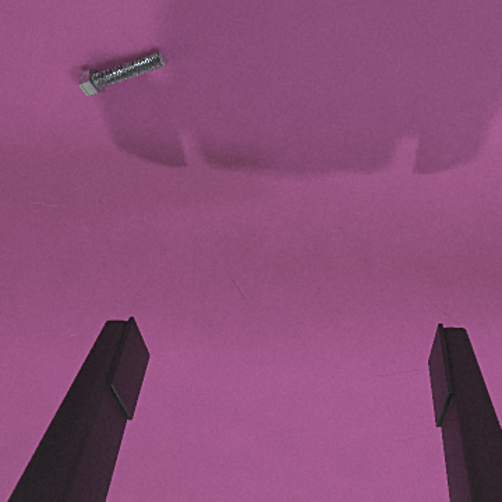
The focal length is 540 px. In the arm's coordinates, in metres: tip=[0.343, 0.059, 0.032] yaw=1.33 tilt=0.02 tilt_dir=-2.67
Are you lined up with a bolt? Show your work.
Bolt: pixel (119, 73)
Spot straight below the gripper: (304, 171)
Error right in the image ≈ -0.049 m
Error up in the image ≈ 0.035 m
Image right, in the arm's axes = (cos(yaw), sin(yaw)) = (cos(1.33), sin(1.33)) = (0.238, 0.971)
Image up, in the arm's axes = (-sin(yaw), cos(yaw)) = (-0.971, 0.238)
Move = error right × image right + error up × image up = -0.049 × (0.238, 0.971) + 0.035 × (-0.971, 0.238) = (-0.046, -0.039) m
Target = tip + move = (0.343, 0.059) + (-0.046, -0.039) = (0.297, 0.020) m
Length of the move = √((-0.046)² + (-0.039)²) = 0.060 m
Lined up (within 0.02 m)? 0.060 ≥ 0.02, so no
